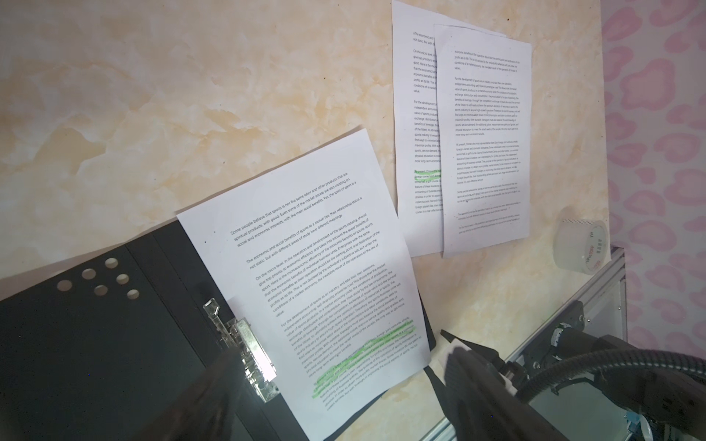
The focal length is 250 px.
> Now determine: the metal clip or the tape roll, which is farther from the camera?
the tape roll
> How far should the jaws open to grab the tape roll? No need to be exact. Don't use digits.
eleven centimetres
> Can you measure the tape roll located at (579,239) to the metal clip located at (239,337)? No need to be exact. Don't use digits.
fifty-eight centimetres
